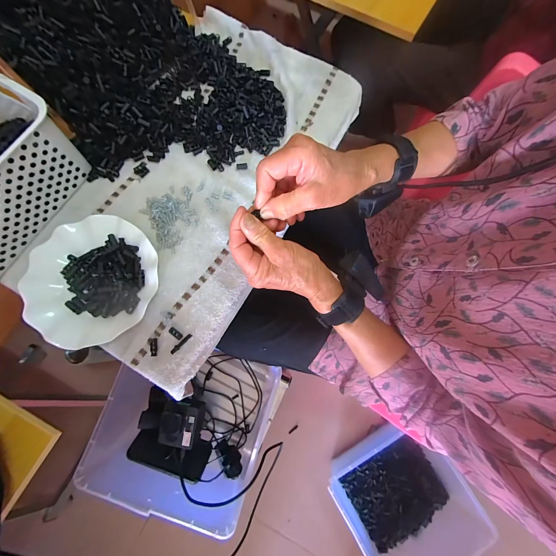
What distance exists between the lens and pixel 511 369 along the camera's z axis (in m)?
0.191

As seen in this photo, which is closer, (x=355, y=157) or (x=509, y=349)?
(x=509, y=349)

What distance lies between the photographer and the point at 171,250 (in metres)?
0.397

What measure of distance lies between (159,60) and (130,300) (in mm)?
427

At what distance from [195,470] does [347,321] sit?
0.476 m

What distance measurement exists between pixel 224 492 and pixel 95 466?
9.97 inches

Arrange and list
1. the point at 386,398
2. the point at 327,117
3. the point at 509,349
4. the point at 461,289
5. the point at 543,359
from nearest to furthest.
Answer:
the point at 543,359 < the point at 509,349 < the point at 461,289 < the point at 386,398 < the point at 327,117

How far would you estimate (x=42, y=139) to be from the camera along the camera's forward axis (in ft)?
1.093

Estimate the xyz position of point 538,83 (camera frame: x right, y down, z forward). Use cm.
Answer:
(25.1, -18.8, 24.4)

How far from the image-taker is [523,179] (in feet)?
0.725

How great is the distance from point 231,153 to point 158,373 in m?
0.359

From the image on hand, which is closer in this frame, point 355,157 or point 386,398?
point 355,157

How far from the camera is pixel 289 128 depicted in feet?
1.471

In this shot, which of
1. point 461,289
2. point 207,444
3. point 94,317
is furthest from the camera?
point 207,444

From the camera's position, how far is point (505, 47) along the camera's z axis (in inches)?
22.29

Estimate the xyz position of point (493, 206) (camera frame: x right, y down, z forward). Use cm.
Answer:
(20.6, -6.9, 24.3)

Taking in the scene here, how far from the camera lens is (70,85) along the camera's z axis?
380 mm

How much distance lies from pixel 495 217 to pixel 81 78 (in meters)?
0.571

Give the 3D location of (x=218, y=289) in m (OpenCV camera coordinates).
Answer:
(-0.089, 0.017, 0.385)

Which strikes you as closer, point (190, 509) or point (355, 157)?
point (355, 157)

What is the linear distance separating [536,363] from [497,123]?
0.260 meters

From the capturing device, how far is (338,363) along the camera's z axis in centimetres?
42.6

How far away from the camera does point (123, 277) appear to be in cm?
36.2
